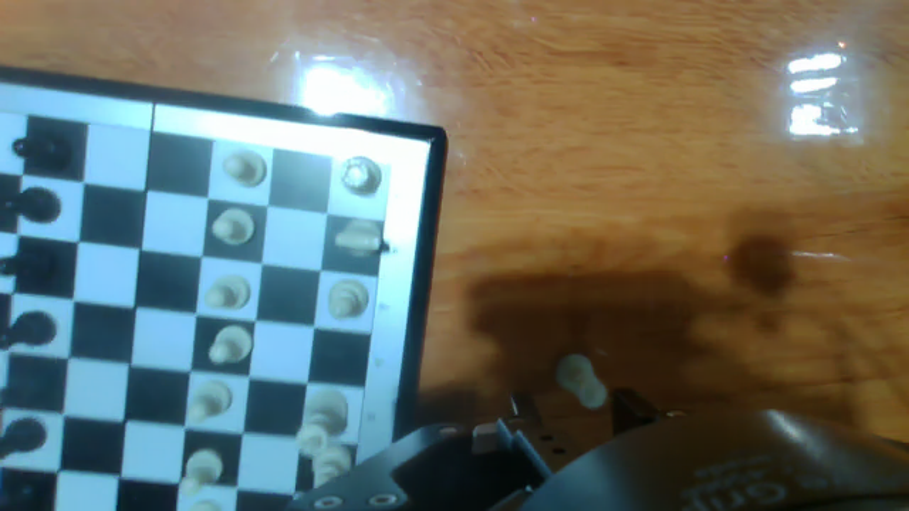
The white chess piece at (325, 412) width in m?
Roughly 0.017 metres.
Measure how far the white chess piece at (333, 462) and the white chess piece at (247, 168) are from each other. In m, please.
approx 0.119 metres
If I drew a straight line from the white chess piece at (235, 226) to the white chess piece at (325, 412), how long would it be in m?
Close to 0.080 metres.
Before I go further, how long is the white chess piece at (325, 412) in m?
I'd say 0.026 metres.
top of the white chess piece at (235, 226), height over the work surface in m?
It reaches 0.025 metres.
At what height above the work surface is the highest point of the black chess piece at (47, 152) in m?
Its top is 0.019 metres up.
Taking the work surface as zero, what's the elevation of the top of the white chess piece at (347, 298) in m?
It reaches 0.018 metres.
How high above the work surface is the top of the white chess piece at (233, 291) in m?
It reaches 0.023 metres.
